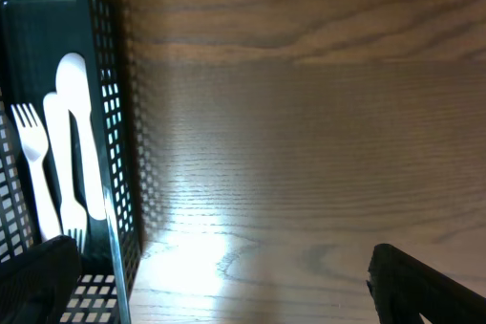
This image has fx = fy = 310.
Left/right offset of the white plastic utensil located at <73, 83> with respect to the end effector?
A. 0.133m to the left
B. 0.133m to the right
A
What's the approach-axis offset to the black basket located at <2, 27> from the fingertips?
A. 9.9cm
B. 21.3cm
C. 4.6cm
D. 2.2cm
B
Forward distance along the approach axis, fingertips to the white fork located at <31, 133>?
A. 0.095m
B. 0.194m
B
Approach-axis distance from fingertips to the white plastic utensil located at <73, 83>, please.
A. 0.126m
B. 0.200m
B
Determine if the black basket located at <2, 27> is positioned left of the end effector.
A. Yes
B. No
A
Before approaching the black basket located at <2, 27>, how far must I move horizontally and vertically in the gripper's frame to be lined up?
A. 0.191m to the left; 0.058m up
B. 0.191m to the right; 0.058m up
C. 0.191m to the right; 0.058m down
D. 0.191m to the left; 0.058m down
A
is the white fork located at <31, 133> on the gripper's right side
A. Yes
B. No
B
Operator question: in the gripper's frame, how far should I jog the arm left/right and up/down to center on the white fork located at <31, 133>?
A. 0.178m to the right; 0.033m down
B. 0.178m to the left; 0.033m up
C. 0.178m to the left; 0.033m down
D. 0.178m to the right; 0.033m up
C
